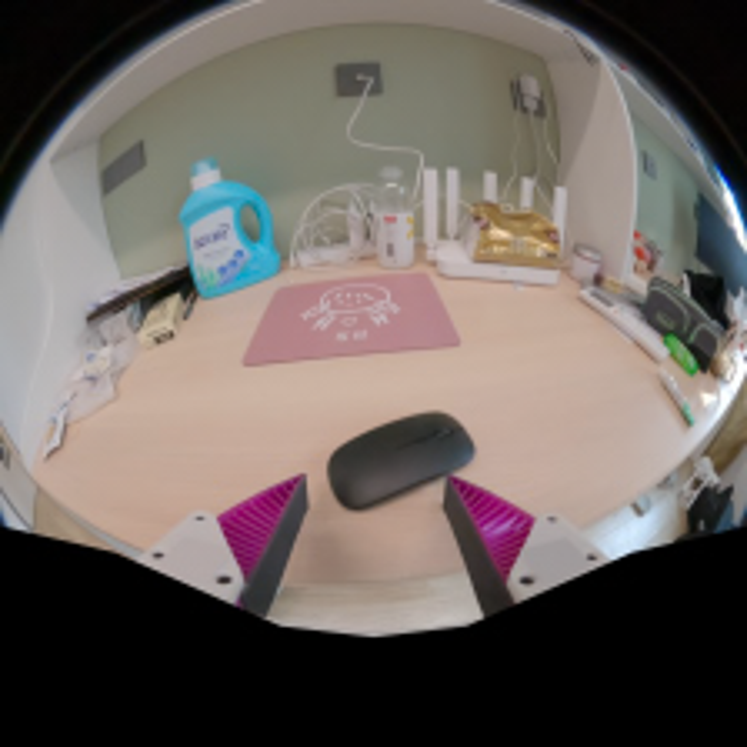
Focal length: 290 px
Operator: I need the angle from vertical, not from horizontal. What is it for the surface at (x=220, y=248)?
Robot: 1 degree
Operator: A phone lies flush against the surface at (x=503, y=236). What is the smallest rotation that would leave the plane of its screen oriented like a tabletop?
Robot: 56 degrees
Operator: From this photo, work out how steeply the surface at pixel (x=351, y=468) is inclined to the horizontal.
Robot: 14 degrees
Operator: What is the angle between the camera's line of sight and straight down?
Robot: 48 degrees
